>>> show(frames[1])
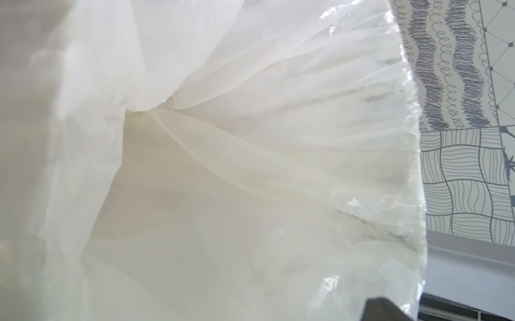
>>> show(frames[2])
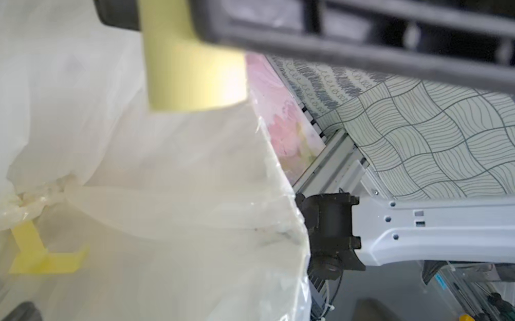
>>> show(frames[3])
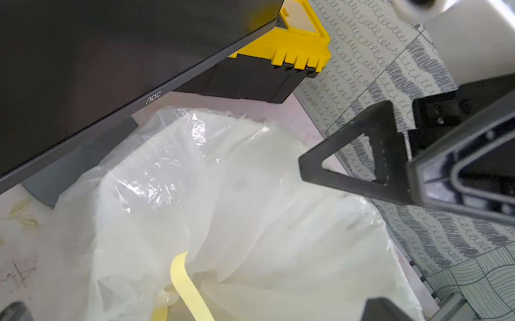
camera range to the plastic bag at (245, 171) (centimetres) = 30
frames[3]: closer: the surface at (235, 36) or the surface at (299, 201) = surface at (299, 201)
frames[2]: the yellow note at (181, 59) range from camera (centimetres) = 5
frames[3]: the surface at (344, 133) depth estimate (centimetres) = 26
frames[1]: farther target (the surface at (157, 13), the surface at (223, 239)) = surface at (223, 239)
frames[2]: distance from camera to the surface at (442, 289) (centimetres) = 76
